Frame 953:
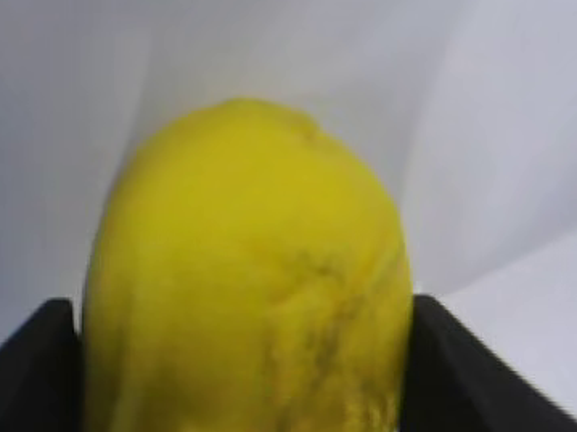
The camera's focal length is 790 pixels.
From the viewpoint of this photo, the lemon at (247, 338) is 3.8in away.
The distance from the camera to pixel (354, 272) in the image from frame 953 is 4.0in.
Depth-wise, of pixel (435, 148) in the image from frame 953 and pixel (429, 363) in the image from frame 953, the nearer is pixel (429, 363) in the image from frame 953.
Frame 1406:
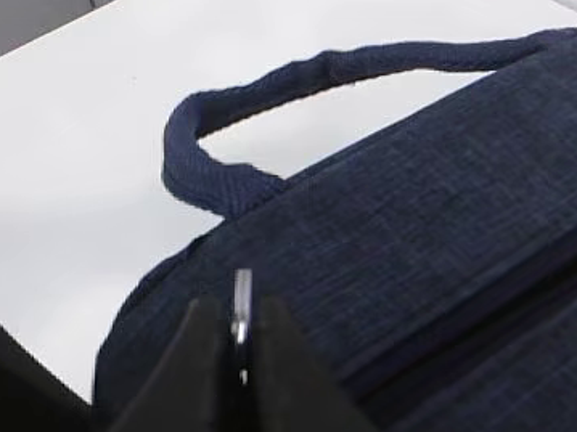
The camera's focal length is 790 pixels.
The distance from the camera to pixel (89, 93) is 22.9in.
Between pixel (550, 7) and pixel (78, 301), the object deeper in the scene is pixel (550, 7).
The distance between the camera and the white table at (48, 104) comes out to 22.9in.
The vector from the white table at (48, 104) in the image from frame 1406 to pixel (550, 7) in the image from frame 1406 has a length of 14.7in.
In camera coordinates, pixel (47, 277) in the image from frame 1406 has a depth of 18.5in.
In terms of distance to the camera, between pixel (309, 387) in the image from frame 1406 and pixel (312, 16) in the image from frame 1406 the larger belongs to pixel (312, 16) in the image from frame 1406.
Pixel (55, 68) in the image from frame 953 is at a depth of 4.6in.
